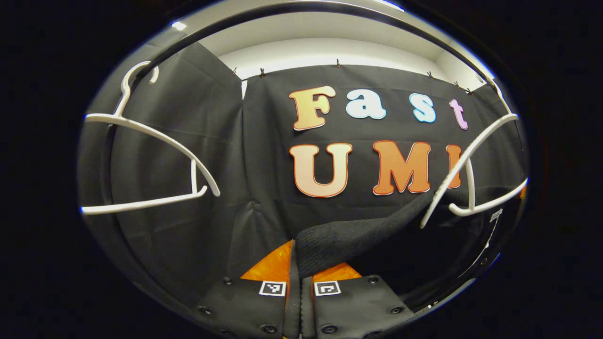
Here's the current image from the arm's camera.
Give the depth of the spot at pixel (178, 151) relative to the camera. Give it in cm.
Close to 39.1 cm.
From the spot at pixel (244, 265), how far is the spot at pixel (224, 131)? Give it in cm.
It's about 76.0 cm.
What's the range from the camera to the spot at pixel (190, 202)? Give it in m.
That's 0.415 m.
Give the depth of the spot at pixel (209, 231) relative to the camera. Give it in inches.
I'd estimate 18.6 in.
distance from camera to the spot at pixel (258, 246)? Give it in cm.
It's roughly 68.4 cm from the lens.
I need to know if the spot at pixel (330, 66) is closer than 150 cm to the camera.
yes
